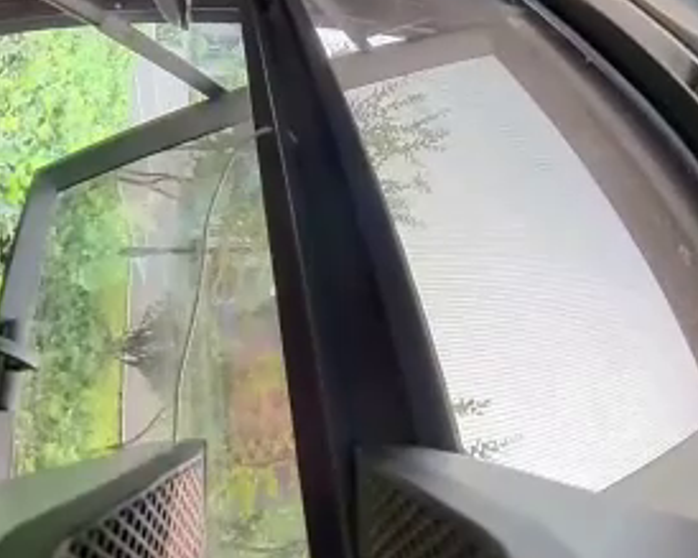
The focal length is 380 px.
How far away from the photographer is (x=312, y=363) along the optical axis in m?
0.11

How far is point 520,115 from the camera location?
444 millimetres

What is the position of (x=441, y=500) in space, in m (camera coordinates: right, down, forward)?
(0.018, 0.041, 0.069)

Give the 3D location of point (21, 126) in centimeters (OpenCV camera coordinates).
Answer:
(-63.2, -30.0, 55.9)

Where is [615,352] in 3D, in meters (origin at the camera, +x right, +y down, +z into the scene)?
(0.236, 0.066, 0.319)

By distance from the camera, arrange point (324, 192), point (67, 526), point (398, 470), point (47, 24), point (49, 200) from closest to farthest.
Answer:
point (67, 526), point (398, 470), point (324, 192), point (47, 24), point (49, 200)

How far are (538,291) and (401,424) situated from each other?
0.29 meters

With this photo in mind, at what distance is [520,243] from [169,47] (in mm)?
478

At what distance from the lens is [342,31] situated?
462 mm

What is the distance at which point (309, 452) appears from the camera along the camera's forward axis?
0.10 m

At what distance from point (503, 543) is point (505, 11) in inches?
23.79

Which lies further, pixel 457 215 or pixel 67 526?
pixel 457 215

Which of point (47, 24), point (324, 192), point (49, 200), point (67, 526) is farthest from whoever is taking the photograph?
point (49, 200)

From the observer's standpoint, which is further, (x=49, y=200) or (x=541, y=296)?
(x=49, y=200)

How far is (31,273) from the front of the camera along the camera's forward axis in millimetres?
436

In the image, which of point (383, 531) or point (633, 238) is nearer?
point (383, 531)

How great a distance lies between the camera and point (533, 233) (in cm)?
37.7

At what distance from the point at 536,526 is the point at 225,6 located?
21.08 inches

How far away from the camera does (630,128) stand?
1.124 ft

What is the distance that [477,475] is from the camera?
79mm

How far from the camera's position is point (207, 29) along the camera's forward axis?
0.42 metres

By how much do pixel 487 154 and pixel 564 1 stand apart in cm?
24.2

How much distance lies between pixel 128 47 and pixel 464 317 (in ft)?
1.64
